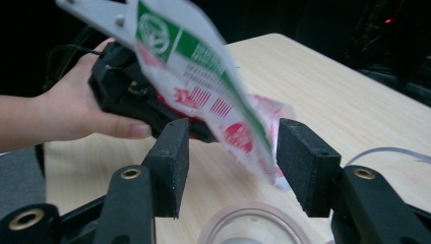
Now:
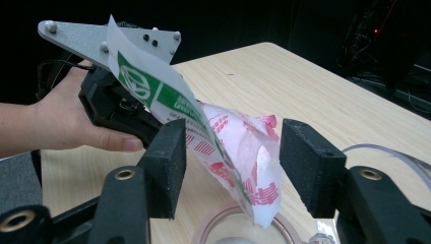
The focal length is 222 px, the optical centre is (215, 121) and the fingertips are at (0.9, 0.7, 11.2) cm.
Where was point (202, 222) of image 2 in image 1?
[208, 224]
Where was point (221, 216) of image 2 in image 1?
[228, 218]
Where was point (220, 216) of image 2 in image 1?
[227, 218]
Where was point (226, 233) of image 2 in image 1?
[233, 233]
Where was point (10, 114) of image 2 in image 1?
[17, 104]
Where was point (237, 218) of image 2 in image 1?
[244, 219]
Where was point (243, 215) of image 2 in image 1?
[251, 216]
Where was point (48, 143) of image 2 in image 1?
[55, 132]
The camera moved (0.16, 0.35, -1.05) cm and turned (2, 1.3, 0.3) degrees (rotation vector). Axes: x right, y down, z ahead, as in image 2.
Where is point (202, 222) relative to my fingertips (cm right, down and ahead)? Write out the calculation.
In image 1: (208, 224)
Lens distortion: small
Corrected for the turn = (208, 224) rotated by (-2, -1.3, -0.3) degrees = (203, 234)
Disparity in y = 234 - 222 = 12 px
Pixels from centre = 234 - 121 = 113 px
Depth = (focal length * move down - pixels from centre * move ahead) / disparity = (222 * 0.35 - 113 * (-1.05)) / 12 = (77.7 - (-118.65)) / 12 = 196.35 / 12 = 16.4 cm
Right of the camera = (x - centre x) * depth / focal length = (202 - 215) * 16.4 / 222 = -1.0 cm
Down from the camera = (y - centre y) * depth / focal length = (222 - 121) * 16.4 / 222 = 7.5 cm
Offset = (right, down, depth) - fingertips = (-1.0, 7.5, 16.4) - (0.9, 0.7, 11.2) = (-1.9, 6.8, 5.2) cm
Between the fingers? no
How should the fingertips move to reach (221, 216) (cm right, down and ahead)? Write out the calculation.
In image 1: (228, 218)
Lens distortion: small
Corrected for the turn = (228, 218) rotated by (-2, -1.3, -0.3) degrees = (224, 227)
Disparity in y = 227 - 216 = 11 px
Pixels from centre = 227 - 121 = 106 px
Depth = (focal length * move down - pixels from centre * move ahead) / disparity = (222 * 0.35 - 106 * (-1.05)) / 11 = (77.7 - (-111.3)) / 11 = 189 / 11 = 17.2 cm
Right of the camera = (x - centre x) * depth / focal length = (221 - 215) * 17.2 / 222 = 0.5 cm
Down from the camera = (y - centre y) * depth / focal length = (216 - 121) * 17.2 / 222 = 7.4 cm
Offset = (right, down, depth) - fingertips = (0.5, 7.4, 17.2) - (0.9, 0.7, 11.2) = (-0.4, 6.7, 6.0) cm
Between the fingers? no
